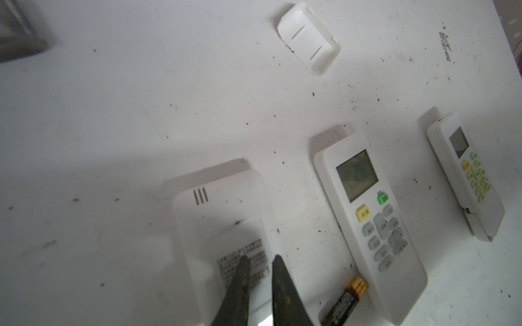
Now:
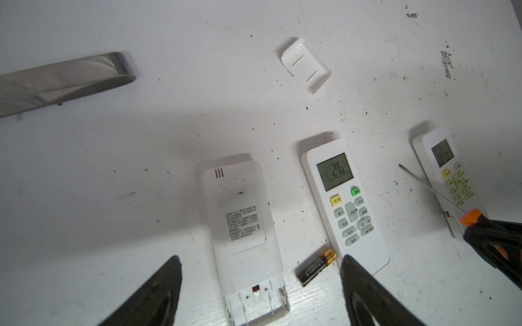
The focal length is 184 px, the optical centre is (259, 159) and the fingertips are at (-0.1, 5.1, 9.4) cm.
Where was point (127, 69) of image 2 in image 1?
[30, 27]
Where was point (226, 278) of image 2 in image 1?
out of view
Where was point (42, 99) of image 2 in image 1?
out of view
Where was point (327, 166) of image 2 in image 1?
[348, 169]
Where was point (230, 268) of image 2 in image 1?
out of view
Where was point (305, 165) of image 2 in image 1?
[319, 169]
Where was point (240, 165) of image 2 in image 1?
[233, 180]
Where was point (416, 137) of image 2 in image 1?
[431, 126]
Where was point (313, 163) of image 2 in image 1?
[332, 166]
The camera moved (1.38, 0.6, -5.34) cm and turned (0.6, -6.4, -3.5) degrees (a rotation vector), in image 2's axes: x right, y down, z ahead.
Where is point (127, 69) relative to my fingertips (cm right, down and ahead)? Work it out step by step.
Same point in image 1: (30, 27)
Lens distortion: small
Without the rotation = (30, 27) rotated by (-0.6, 6.4, 3.5) degrees = (84, 33)
Disparity in x = 84 - 127 = -43 px
Pixels from centre = 84 - 259 = -175 px
Depth = (focal length * move right - pixels from centre * move ahead) / disparity = (184 * 1.38 - (-175) * (-5.34)) / (-43) = (253.92 - 934.5) / (-43) = -680.58 / (-43) = 15.8 cm
Right of the camera: about -11.4 cm
Down from the camera: about -7.2 cm
From the fingertips = (right, down, depth) - fingertips = (-11.4, -7.2, 15.8) - (-0.1, 5.1, 9.4) = (-11.3, -12.3, 6.4) cm
Between the fingers? no
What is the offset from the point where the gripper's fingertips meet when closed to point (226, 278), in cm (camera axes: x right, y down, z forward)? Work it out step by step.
Same point in image 1: out of view, so can't triangulate
Depth: about 14.2 cm
Right of the camera: about -2.6 cm
Down from the camera: about 8.6 cm
From the fingertips = (right, down, depth) - fingertips = (-2.6, 8.6, 14.2) - (-0.1, 5.1, 9.4) = (-2.5, 3.5, 4.8) cm
Between the fingers? no
